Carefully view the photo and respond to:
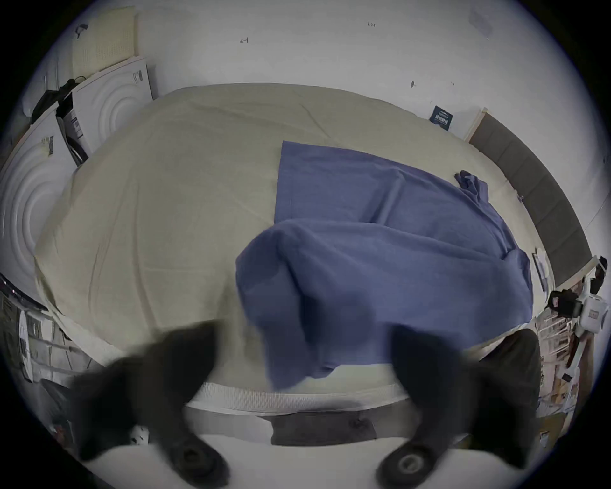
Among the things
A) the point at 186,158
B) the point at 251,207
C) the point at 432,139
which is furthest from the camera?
the point at 432,139

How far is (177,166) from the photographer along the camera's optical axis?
23.8 centimetres

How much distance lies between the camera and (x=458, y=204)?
27.8 cm

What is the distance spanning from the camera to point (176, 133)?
0.298 meters

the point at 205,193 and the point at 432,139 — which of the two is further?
the point at 432,139

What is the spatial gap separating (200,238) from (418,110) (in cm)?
134.1

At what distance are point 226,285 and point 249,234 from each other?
0.062m

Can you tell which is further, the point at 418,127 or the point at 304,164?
the point at 418,127

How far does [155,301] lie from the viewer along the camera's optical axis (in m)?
0.139

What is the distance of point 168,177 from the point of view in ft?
0.733

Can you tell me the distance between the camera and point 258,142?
0.286 metres

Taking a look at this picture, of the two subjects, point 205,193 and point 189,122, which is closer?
point 205,193

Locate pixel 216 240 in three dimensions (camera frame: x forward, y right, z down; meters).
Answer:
(0.184, -0.099, -0.005)

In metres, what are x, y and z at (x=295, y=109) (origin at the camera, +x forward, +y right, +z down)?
(0.400, -0.029, -0.367)

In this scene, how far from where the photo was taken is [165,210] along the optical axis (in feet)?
0.637

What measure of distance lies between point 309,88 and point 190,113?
1.837 feet

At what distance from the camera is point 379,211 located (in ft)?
0.715

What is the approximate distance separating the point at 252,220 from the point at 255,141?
0.603 ft

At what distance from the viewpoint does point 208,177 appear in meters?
0.230

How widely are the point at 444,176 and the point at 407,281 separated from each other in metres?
0.364

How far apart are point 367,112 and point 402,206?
0.507 metres

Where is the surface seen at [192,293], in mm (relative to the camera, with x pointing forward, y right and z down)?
(153, -113, 48)

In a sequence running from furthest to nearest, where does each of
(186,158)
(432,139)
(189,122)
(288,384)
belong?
(432,139) > (189,122) > (186,158) > (288,384)
